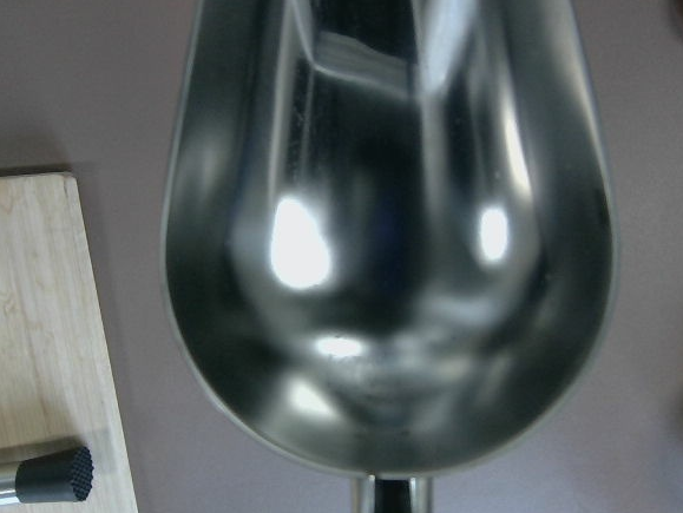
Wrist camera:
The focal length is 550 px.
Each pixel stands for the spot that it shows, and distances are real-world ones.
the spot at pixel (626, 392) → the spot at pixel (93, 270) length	38.0 centimetres
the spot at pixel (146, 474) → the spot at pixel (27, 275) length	15.6 centimetres
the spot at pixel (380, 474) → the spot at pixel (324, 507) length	25.6 centimetres
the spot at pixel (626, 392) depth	40.1 centimetres
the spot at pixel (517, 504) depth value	41.1 centimetres
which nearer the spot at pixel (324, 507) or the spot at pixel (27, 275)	the spot at pixel (27, 275)
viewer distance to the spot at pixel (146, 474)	36.8 centimetres
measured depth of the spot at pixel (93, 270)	33.5 centimetres
